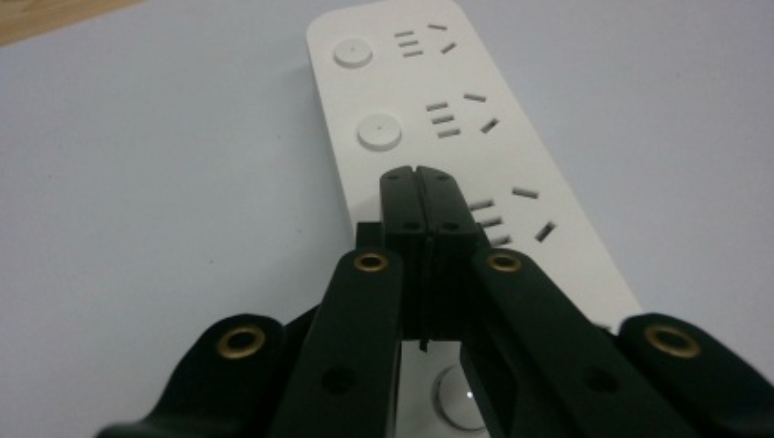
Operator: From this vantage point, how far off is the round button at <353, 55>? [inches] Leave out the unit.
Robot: 5.9
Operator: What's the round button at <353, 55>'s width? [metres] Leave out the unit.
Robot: 0.014
